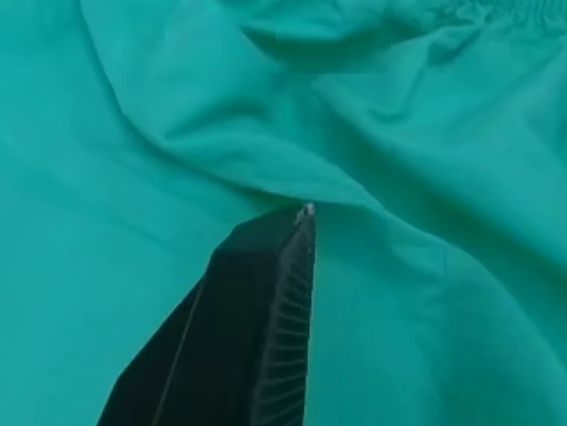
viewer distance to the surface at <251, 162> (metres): 0.188
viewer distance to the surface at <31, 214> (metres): 0.197
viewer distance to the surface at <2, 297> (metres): 0.186
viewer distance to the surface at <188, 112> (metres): 0.197
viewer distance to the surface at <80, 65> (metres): 0.216
